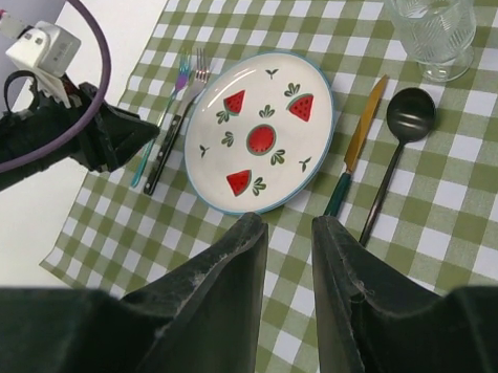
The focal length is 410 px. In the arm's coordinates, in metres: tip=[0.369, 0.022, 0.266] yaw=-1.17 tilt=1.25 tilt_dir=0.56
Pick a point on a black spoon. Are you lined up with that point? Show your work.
Black spoon: pixel (410, 112)
Spot straight below the gripper: (420, 279)
Gap right in the image ≈ 0.010 m (as if seen from straight overhead; perspective puts the point's pixel left of the landing spot)
Gap up in the image ≈ 0.154 m
Image right, in the arm's axes = (cos(yaw), sin(yaw)) = (cos(-1.17), sin(-1.17)) = (0.390, -0.921)
Image up, in the arm's axes = (-sin(yaw), cos(yaw)) = (0.921, 0.390)
Move = gap right × image right + gap up × image up = 0.010 × (0.390, -0.921) + 0.154 × (0.921, 0.390) = (0.146, 0.051) m
New position = tip + move = (0.369, 0.022) + (0.146, 0.051) = (0.515, 0.073) m
Length of the move = √(0.146² + 0.051²) = 0.155 m
Lined up (within 0.02 m)? 0.155 ≥ 0.02, so no
